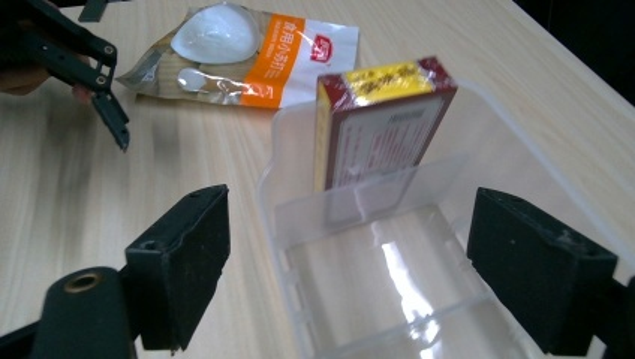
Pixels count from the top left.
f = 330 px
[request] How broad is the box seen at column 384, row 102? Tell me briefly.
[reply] Maybe 6.2 cm.
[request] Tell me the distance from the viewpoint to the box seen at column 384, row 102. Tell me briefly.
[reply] Depth: 13.9 cm.
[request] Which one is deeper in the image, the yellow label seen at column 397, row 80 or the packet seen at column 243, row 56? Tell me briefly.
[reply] The packet is further.
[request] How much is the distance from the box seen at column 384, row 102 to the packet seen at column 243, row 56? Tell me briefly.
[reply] It's about 22.5 cm.
